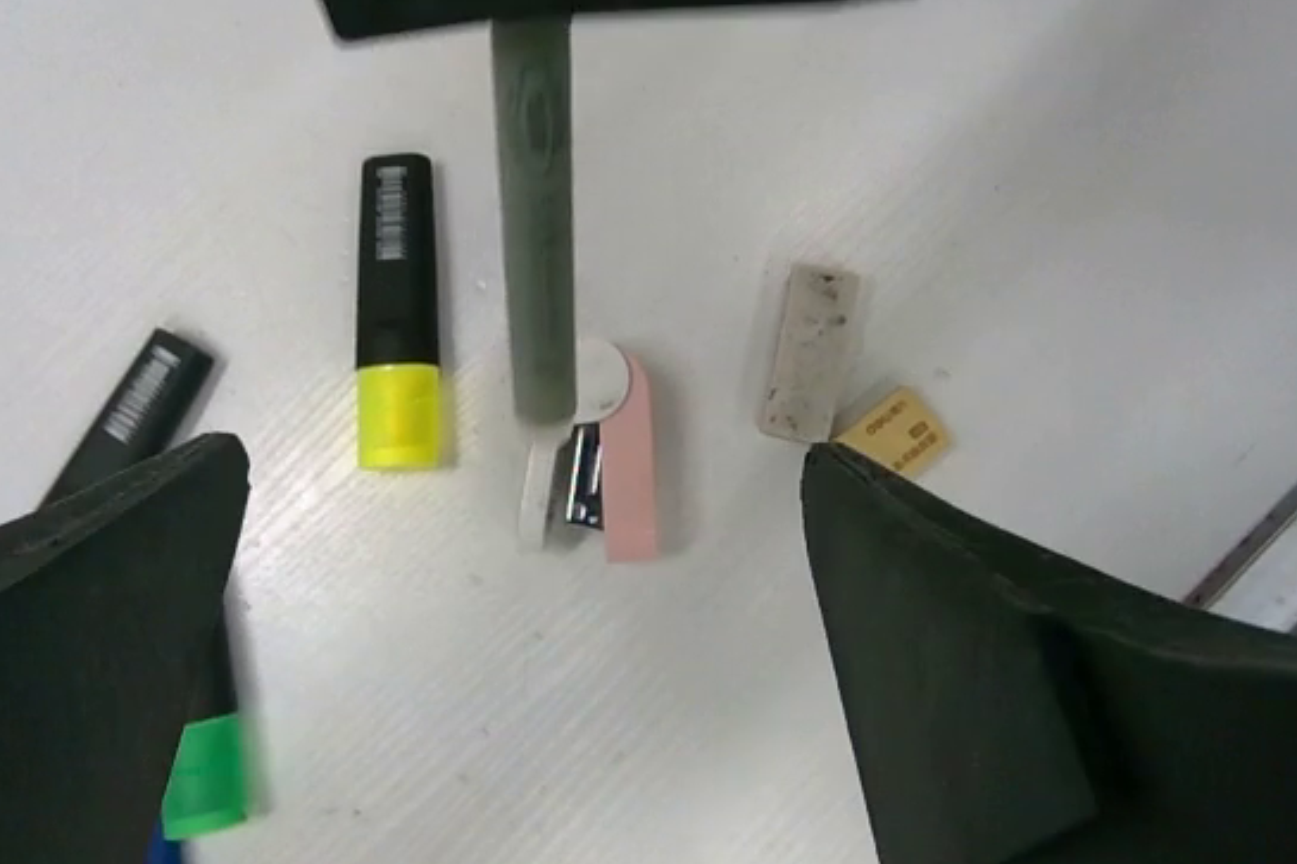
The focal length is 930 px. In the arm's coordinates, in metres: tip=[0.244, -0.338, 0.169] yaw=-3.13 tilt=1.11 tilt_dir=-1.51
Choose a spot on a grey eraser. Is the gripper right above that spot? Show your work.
Grey eraser: at (812, 355)
Where the gripper would land: (575, 508)
Gap right in the picture ≈ 0.072 m
Gap up in the picture ≈ 0.046 m
Picture right, in the arm's axes = (cos(yaw), sin(yaw)) = (cos(-3.13), sin(-3.13)) = (-1.000, -0.012)
Picture up, in the arm's axes = (-sin(yaw), cos(yaw)) = (0.012, -1.000)
Move = gap right × picture right + gap up × picture up = 0.072 × (-1.000, -0.012) + 0.046 × (0.012, -1.000) = (-0.071, -0.047) m
Goal = tip + move = (0.244, -0.338) + (-0.071, -0.047) = (0.173, -0.385) m
Length of the move = √((-0.071)² + (-0.047)²) = 0.085 m
Lined up (within 0.02 m)? 0.085 ≥ 0.02, so no
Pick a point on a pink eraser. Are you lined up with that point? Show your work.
Pink eraser: at (634, 462)
Where the gripper would land: (575, 508)
Gap right in the picture ≈ 0.018 m
Gap up in the picture ≈ 0.013 m
Picture right, in the arm's axes = (cos(yaw), sin(yaw)) = (cos(-3.13), sin(-3.13)) = (-1.000, -0.012)
Picture up, in the arm's axes = (-sin(yaw), cos(yaw)) = (0.012, -1.000)
Move = gap right × picture right + gap up × picture up = 0.018 × (-1.000, -0.012) + 0.013 × (0.012, -1.000) = (-0.018, -0.013) m
Goal = tip + move = (0.244, -0.338) + (-0.018, -0.013) = (0.226, -0.351) m
Length of the move = √((-0.018)² + (-0.013)²) = 0.022 m
Lined up (within 0.02 m)? 0.022 ≥ 0.02, so no
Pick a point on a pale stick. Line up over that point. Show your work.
Pale stick: at (541, 222)
Where the gripper would land: (575, 508)
Gap right in the picture ≈ 0.006 m, ignoring height (the point only appears left of the landing spot because of the viewpoint)
Gap up in the picture ≈ 0.032 m
Picture right, in the arm's axes = (cos(yaw), sin(yaw)) = (cos(-3.13), sin(-3.13)) = (-1.000, -0.012)
Picture up, in the arm's axes = (-sin(yaw), cos(yaw)) = (0.012, -1.000)
Move = gap right × picture right + gap up × picture up = 0.006 × (-1.000, -0.012) + 0.032 × (0.012, -1.000) = (-0.006, -0.032) m
Goal = tip + move = (0.244, -0.338) + (-0.006, -0.032) = (0.238, -0.370) m
Length of the move = √((-0.006)² + (-0.032)²) = 0.033 m
Lined up before the move (within 0.02 m)? 0.033 ≥ 0.02, so no
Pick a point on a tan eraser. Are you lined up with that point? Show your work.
Tan eraser: at (896, 432)
Where the gripper would land: (575, 508)
Gap right in the picture ≈ 0.094 m
Gap up in the picture ≈ 0.023 m
Picture right, in the arm's axes = (cos(yaw), sin(yaw)) = (cos(-3.13), sin(-3.13)) = (-1.000, -0.012)
Picture up, in the arm's axes = (-sin(yaw), cos(yaw)) = (0.012, -1.000)
Move = gap right × picture right + gap up × picture up = 0.094 × (-1.000, -0.012) + 0.023 × (0.012, -1.000) = (-0.094, -0.024) m
Goal = tip + move = (0.244, -0.338) + (-0.094, -0.024) = (0.150, -0.362) m
Length of the move = √((-0.094)² + (-0.024)²) = 0.097 m
Lined up (within 0.02 m)? 0.097 ≥ 0.02, so no
